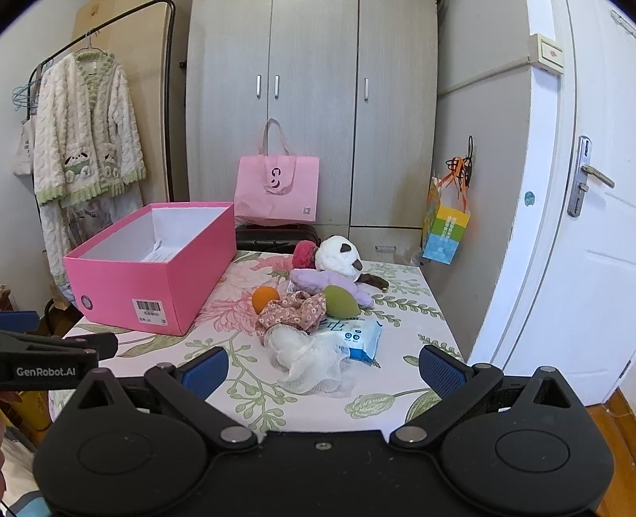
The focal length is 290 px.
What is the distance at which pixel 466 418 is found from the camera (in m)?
0.064

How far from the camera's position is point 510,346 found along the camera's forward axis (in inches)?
30.22

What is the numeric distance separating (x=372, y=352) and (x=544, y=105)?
69.2 centimetres

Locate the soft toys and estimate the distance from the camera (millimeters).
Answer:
(313,279), 412 millimeters

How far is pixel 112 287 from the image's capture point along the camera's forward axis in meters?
0.325

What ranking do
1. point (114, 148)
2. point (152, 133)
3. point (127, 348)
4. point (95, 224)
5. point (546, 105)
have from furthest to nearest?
point (95, 224) → point (152, 133) → point (114, 148) → point (546, 105) → point (127, 348)

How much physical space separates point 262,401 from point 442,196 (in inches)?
32.14

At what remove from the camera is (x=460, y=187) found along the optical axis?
84.7 centimetres

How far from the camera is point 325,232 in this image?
4.197 feet

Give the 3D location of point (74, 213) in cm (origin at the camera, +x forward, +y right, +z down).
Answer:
(117.6, -136.4, -37.6)

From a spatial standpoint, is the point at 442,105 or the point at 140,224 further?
the point at 442,105

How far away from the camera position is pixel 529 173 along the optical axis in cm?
54.6

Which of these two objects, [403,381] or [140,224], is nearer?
[403,381]

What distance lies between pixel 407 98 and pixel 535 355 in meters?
1.079

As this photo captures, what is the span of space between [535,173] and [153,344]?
0.833 m

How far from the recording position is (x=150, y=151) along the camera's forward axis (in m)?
1.131

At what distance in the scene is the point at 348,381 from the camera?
317 millimetres

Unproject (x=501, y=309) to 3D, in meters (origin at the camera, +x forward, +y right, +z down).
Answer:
(0.719, 0.498, 0.077)
